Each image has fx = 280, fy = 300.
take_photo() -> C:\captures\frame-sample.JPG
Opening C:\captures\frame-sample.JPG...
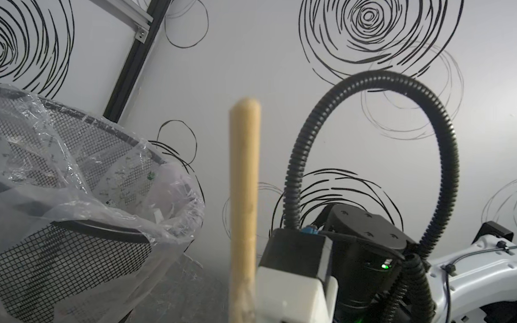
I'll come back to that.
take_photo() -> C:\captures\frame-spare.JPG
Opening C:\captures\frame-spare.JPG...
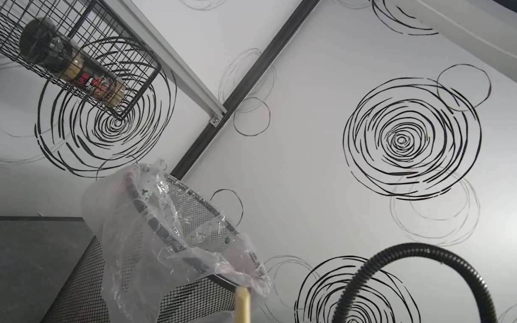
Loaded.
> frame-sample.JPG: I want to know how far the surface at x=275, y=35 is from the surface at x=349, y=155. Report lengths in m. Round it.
About 0.31 m apart.
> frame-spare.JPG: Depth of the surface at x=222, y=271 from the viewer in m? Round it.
Close to 0.26 m.
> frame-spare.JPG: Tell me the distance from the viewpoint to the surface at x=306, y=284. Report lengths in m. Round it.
About 0.78 m from the camera.
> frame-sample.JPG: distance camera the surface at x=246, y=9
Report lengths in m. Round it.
About 0.72 m from the camera.
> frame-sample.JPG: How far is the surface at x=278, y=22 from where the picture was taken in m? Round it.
Approximately 0.71 m.
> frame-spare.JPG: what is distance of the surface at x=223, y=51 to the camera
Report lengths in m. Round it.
Around 0.76 m.
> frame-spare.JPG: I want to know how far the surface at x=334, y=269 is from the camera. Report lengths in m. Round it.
Close to 0.78 m.
